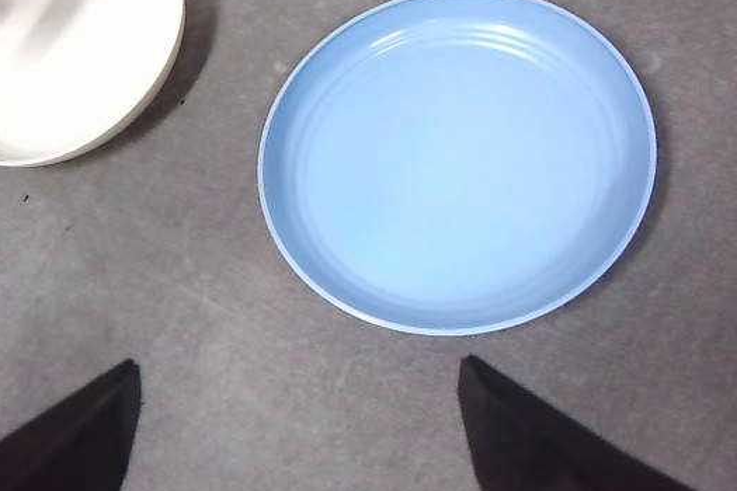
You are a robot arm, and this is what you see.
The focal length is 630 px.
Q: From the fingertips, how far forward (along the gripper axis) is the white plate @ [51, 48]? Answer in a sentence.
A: In the pointing direction, the distance still to close between the jaws and the white plate @ [51, 48] is 372 millimeters.
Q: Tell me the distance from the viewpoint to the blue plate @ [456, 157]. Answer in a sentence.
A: Along the camera's viewing axis, the blue plate @ [456, 157] is 346 millimeters out.
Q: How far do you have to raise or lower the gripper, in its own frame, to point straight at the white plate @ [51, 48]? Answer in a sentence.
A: In the gripper's frame, the white plate @ [51, 48] sits relative to its pointing line, up or down, at 26 millimeters up.
